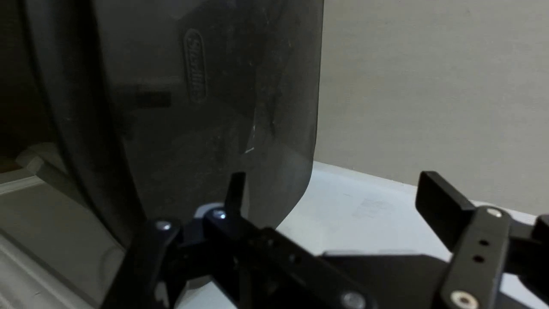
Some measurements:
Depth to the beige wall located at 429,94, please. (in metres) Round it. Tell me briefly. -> Close to 0.62 metres.
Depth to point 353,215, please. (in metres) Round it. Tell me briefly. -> Close to 0.56 metres.
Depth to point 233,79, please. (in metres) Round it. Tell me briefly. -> Close to 0.20 metres.
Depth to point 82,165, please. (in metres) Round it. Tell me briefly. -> Close to 0.14 metres.
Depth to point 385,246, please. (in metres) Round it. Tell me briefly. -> Close to 0.48 metres.
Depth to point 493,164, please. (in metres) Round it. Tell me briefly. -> Close to 0.61 metres.
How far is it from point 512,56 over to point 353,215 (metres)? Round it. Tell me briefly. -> About 0.38 metres.
